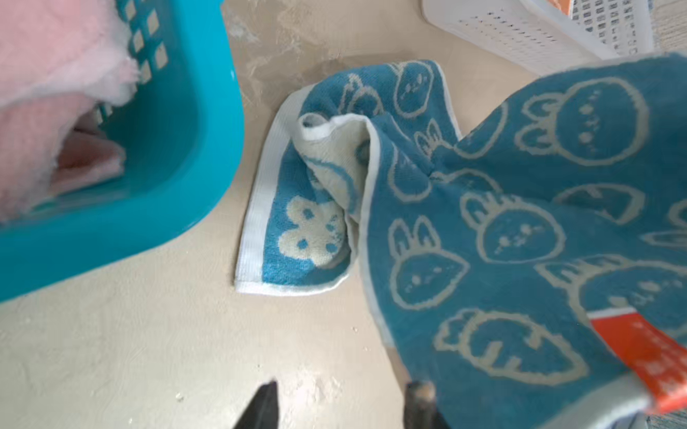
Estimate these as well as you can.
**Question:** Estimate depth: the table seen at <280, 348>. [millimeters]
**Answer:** 227 millimeters or so.

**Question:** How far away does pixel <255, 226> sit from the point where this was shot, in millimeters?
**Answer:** Maybe 217 millimeters.

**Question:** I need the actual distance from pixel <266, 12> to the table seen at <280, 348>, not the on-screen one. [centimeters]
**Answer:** Around 20.6 centimeters, point to point.

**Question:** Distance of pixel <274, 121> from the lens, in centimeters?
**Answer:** I'd say 22.6 centimeters.

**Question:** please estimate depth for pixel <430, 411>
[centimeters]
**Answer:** I'd say 8.2 centimeters.

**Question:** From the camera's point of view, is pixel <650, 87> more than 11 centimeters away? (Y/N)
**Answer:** Y.

